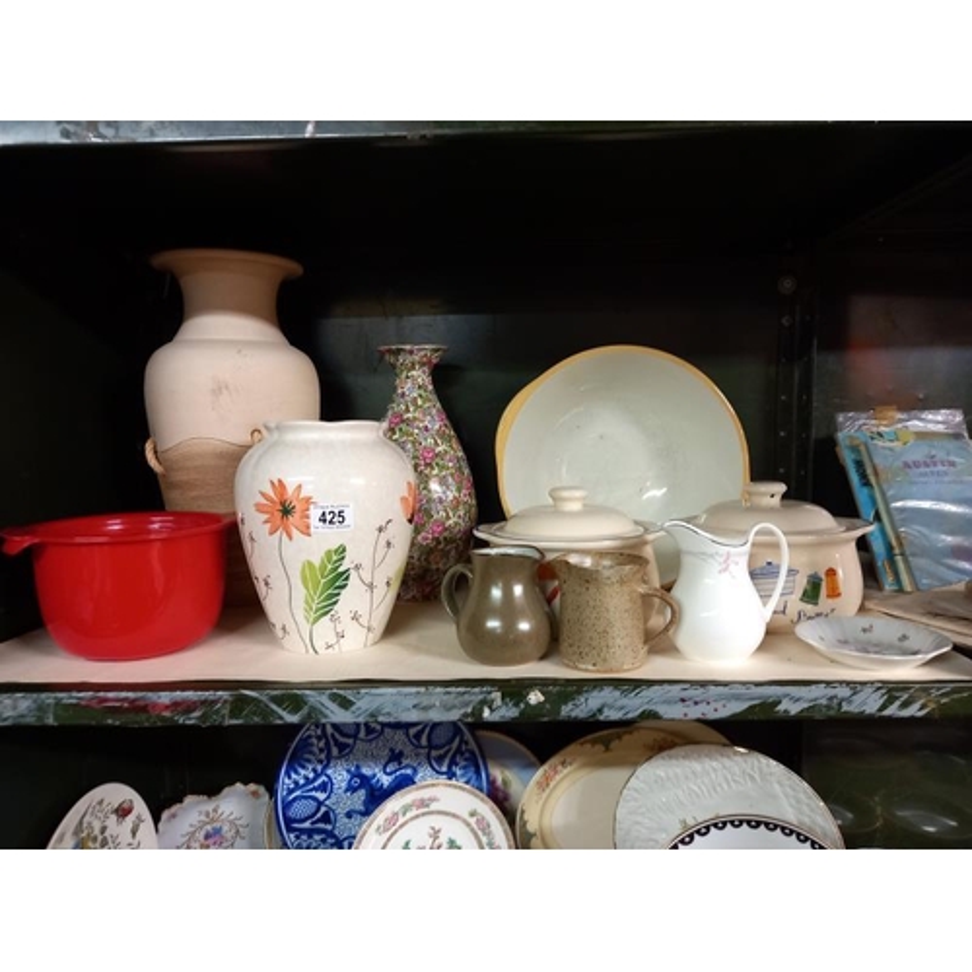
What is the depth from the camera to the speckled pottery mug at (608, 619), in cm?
64.8
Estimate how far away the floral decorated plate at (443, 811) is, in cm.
80.7
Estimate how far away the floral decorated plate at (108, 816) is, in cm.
83.3
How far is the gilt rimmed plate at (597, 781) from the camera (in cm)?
88.4
